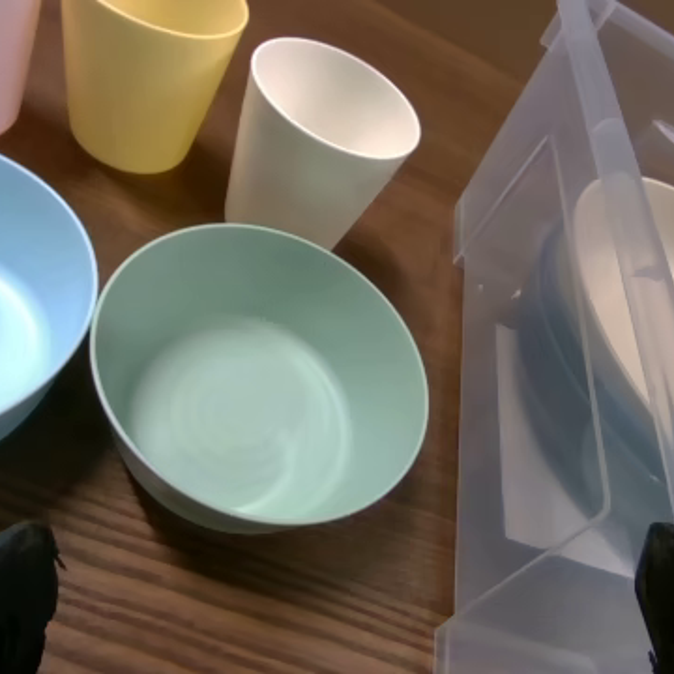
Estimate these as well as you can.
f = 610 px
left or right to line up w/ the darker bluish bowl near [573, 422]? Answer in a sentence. In this image, the darker bluish bowl near [573, 422] sits on the gripper's right.
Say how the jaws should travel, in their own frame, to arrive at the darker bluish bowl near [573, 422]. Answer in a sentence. The TCP reaches the darker bluish bowl near [573, 422] after a tool-frame translation of 7.1 centimeters to the right, 3.8 centimeters down and 9.3 centimeters forward.
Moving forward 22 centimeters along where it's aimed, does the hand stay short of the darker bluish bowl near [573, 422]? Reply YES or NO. NO
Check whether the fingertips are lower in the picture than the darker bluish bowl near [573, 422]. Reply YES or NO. YES.
